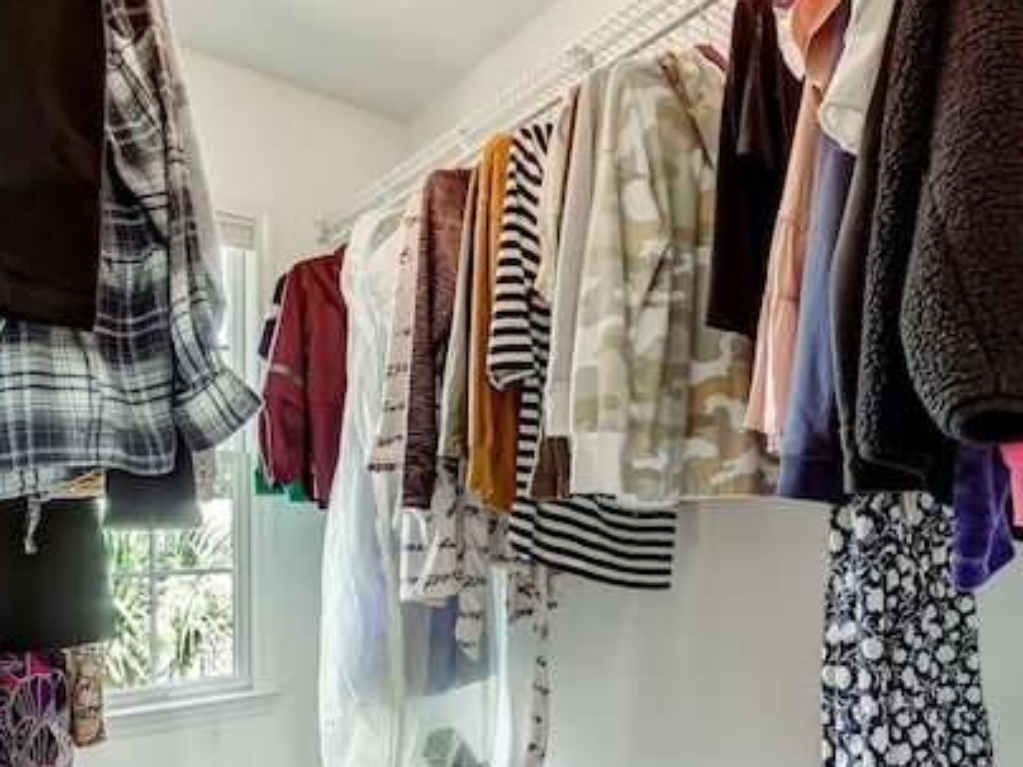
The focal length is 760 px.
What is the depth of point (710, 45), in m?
1.44
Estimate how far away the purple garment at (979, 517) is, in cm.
66.1
